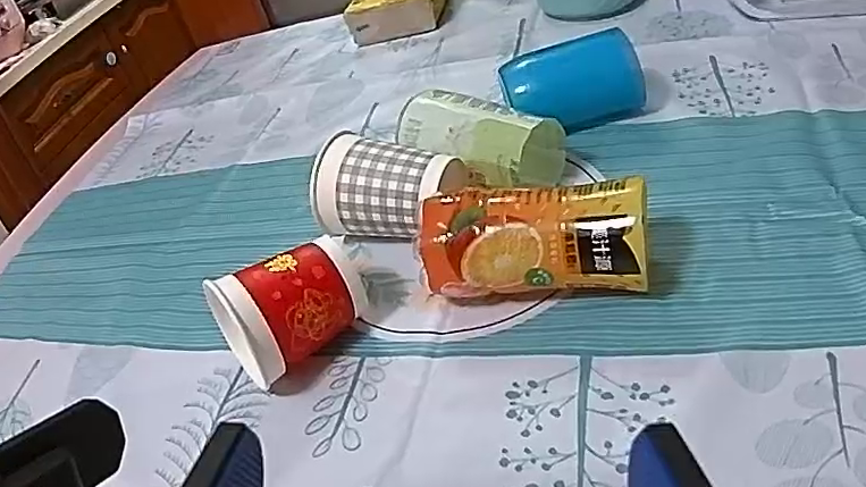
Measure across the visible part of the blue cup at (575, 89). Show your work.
Physical size ≈ 6.6 cm
Edges: (562, 44), (586, 127)
Apparent size = √((586 − 562)² + (127 − 44)²) = 86 px
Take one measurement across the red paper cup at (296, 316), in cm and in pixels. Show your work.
Physical size ≈ 5.9 cm
Edges: (267, 259), (314, 352)
Apparent size = √((314 − 267)² + (352 − 259)²) = 104 px
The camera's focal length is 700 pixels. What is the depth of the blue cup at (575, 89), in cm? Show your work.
Depth = focal length × physical size / apparent size = 700 × 6.6 / 86 = 53.7 cm
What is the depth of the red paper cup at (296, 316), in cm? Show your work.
Depth = focal length × physical size / apparent size = 700 × 5.9 / 104 = 39.7 cm
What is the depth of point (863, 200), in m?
0.382
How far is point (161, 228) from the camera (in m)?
0.583
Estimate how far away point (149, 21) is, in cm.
185.9
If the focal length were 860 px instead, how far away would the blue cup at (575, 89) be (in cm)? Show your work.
Depth = focal length × physical size / apparent size = 860 × 6.6 / 86 = 66.0 cm
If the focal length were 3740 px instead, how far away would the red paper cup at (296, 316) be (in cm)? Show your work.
Depth = focal length × physical size / apparent size = 3740 × 5.9 / 104 = 212.2 cm
